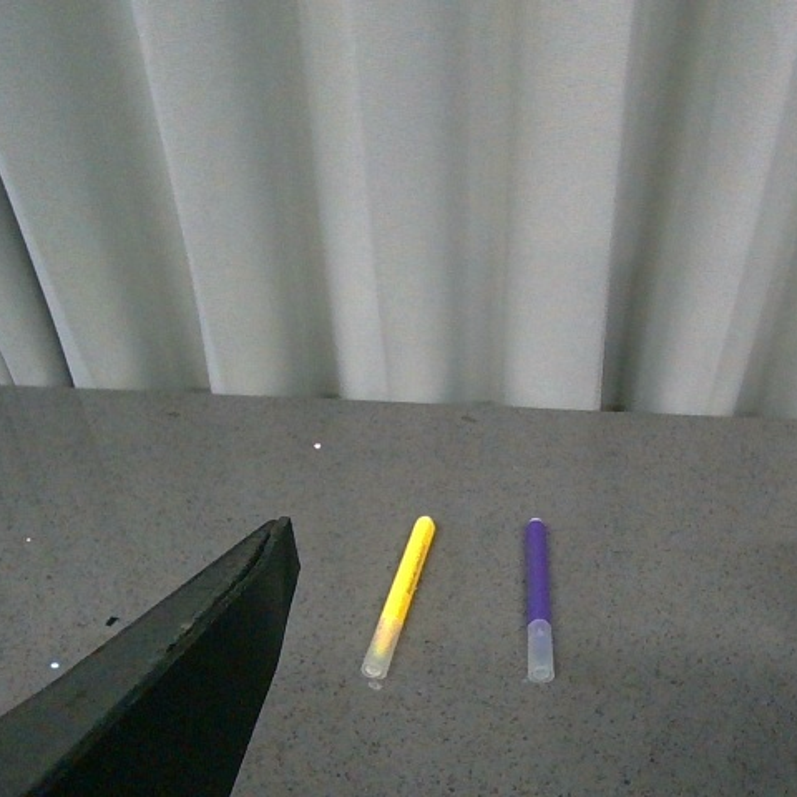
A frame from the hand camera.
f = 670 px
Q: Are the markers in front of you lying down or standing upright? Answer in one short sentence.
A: They are lying down flat.
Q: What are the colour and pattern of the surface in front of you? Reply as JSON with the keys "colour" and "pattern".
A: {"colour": "grey", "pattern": "speckled"}
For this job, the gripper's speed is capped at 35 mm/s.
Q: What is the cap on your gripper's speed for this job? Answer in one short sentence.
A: The gripper's speed is capped at 35 mm/s.
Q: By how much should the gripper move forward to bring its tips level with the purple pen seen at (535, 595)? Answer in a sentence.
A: Projected onto the approach axis, the distance from the fingertips to the purple pen seen at (535, 595) comes to 24.2 cm.
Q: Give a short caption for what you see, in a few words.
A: Two markers before a pale curtain
